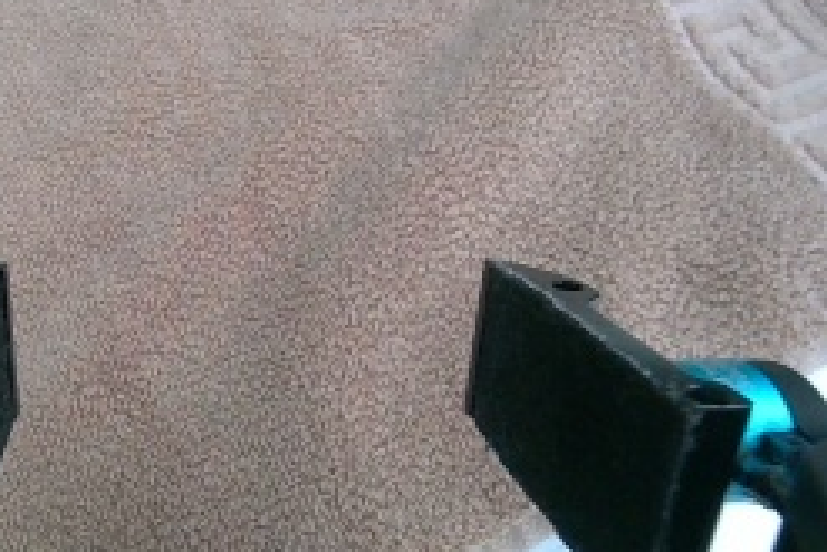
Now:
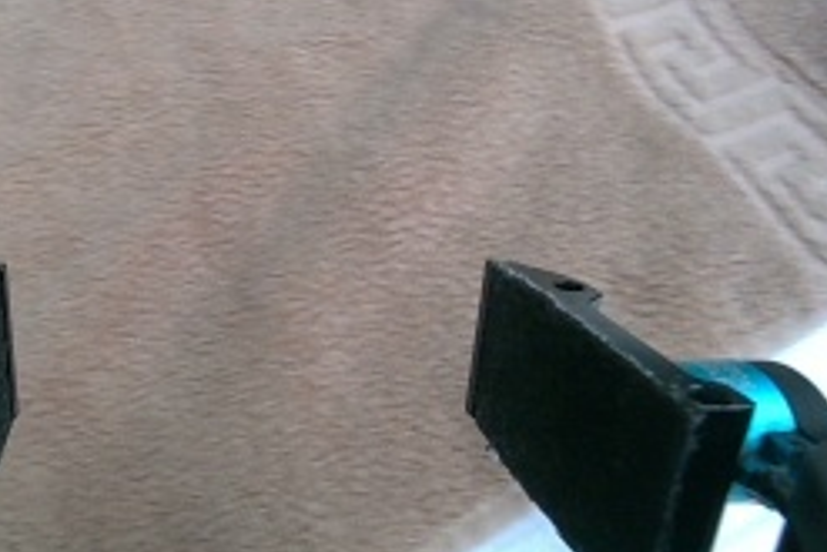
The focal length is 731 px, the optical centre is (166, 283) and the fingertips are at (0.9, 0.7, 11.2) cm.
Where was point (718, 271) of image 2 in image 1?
[793, 261]
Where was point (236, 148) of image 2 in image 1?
[289, 134]
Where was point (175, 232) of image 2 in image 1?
[228, 217]
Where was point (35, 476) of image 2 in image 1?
[89, 460]
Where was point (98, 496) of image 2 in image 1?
[149, 482]
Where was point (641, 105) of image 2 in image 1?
[706, 92]
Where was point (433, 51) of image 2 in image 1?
[489, 38]
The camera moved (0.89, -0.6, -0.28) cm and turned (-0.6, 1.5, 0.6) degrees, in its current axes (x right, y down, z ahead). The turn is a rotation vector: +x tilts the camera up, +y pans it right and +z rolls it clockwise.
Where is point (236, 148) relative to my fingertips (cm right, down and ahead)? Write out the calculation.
Match in image 1: (289, 134)
Lens distortion: small
Without the rotation = (289, 134) rotated by (0.6, -1.5, -0.6) degrees = (268, 125)
Shift in x = 268 - 236 = 32 px
Pixels from centre = 268 - 166 = 102 px
Depth = (focal length × move right - pixels from centre × move ahead) / shift = (731 × 0.89 - 102 × (-0.28)) / 32 = (650.59 - (-28.56)) / 32 = 679.15 / 32 = 21.2 cm
Right of the camera = (x - centre x) × depth / focal length = (236 - 166) × 21.2 / 731 = 2.0 cm
Down from the camera = (y - centre y) × depth / focal length = (148 - 283) × 21.2 / 731 = -3.9 cm
From the fingertips = (right, down, depth) - fingertips = (2.0, -3.9, 21.2) - (0.9, 0.7, 11.2) = (1.1, -4.6, 10.0) cm
Would the fingertips close on that exact spot? no
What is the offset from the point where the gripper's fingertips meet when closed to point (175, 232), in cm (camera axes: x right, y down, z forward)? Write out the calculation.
Match in image 1: (228, 217)
Lens distortion: small
Without the rotation = (228, 217) rotated by (0.6, -1.5, -0.6) degrees = (208, 209)
Shift in x = 208 - 175 = 33 px
Pixels from centre = 208 - 166 = 42 px
Depth = (focal length × move right - pixels from centre × move ahead) / shift = (731 × 0.89 - 42 × (-0.28)) / 33 = (650.59 - (-11.76)) / 33 = 662.35 / 33 = 20.1 cm
Right of the camera = (x - centre x) × depth / focal length = (175 - 166) × 20.1 / 731 = 0.2 cm
Down from the camera = (y - centre y) × depth / focal length = (232 - 283) × 20.1 / 731 = -1.4 cm
From the fingertips = (right, down, depth) - fingertips = (0.2, -1.4, 20.1) - (0.9, 0.7, 11.2) = (-0.7, -2.1, 8.9) cm
Would the fingertips close on that exact spot? no
